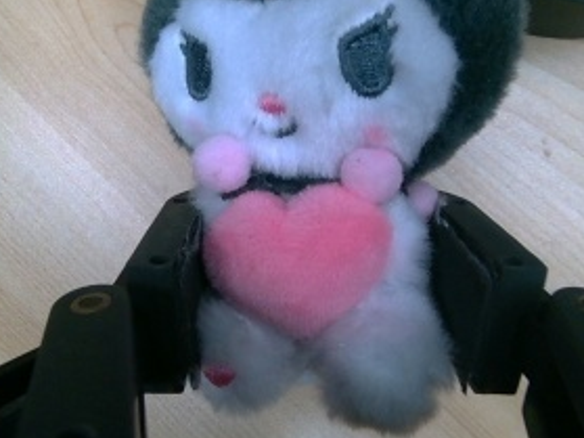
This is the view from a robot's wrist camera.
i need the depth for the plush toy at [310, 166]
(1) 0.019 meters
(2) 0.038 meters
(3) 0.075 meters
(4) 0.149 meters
3
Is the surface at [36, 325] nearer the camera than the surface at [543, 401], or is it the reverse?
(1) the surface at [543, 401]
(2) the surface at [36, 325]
1
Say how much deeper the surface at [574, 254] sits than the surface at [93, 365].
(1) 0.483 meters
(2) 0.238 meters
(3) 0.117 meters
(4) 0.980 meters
3
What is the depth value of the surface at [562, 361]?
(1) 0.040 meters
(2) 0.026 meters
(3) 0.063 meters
3
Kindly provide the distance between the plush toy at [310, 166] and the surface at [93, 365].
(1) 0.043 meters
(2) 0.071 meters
1
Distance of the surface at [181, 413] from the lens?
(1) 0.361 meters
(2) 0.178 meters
2
